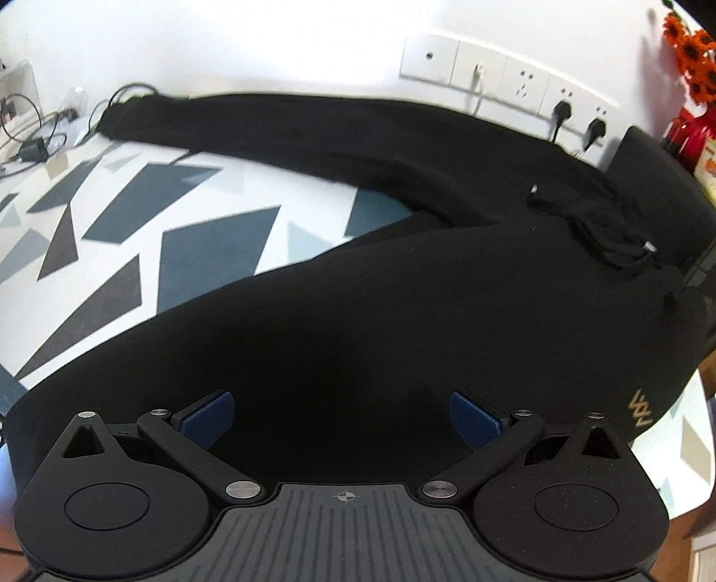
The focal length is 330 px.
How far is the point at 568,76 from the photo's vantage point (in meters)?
0.357

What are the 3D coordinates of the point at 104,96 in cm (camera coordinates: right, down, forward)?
(-51.2, -46.4, 46.9)

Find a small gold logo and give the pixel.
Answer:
[640, 410]

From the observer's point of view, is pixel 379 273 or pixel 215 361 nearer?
pixel 215 361

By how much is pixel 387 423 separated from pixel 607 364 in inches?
6.38

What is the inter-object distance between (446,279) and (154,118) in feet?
1.481

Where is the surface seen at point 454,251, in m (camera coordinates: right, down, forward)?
(0.072, -0.037, 0.200)

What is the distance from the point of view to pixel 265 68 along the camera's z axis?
0.449 m

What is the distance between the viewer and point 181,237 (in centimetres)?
24.1

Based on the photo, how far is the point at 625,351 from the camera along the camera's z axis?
178 millimetres

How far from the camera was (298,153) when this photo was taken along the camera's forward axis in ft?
1.004

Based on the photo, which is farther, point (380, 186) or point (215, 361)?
point (380, 186)

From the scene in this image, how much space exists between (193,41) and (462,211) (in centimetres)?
55.9

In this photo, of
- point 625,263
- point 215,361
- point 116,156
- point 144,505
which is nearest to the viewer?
point 144,505

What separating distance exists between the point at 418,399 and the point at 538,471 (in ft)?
0.349

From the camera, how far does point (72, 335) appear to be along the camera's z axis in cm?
17.5

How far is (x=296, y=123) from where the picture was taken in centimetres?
34.3

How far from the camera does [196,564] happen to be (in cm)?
3.5

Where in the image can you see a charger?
[31, 147]

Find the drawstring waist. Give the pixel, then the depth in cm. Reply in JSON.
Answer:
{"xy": [617, 242], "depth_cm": 24.1}
